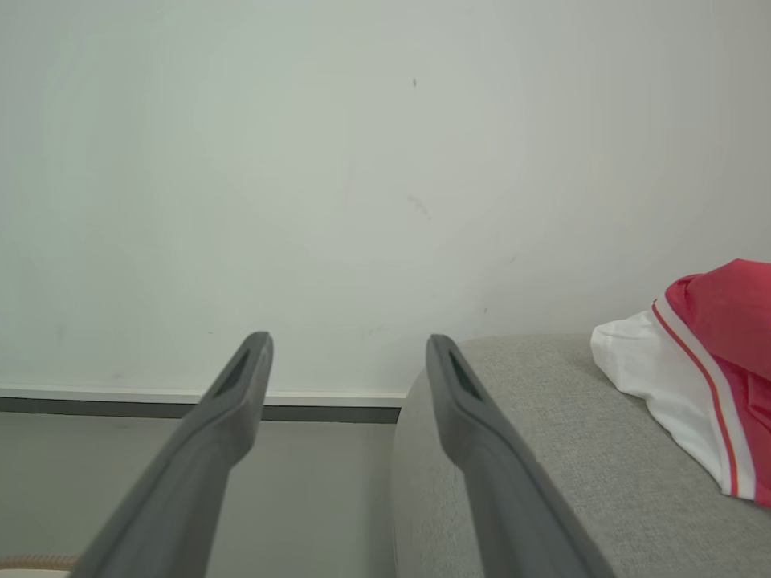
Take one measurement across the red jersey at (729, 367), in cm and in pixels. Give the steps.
Real size ~ 14.2 cm
Endpoints: (729, 263), (729, 494)
Size in pixels = 494 - 263 = 231 px
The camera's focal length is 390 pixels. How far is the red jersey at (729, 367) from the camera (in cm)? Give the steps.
Depth = focal length * real size / size in pixels = 390 * 14.2 / 231 = 24.0 cm
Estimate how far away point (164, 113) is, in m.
0.528
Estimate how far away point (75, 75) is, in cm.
50.6
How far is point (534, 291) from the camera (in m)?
0.644
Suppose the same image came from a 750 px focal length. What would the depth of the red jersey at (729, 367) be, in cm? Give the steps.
Depth = focal length * real size / size in pixels = 750 * 14.2 / 231 = 46.1 cm
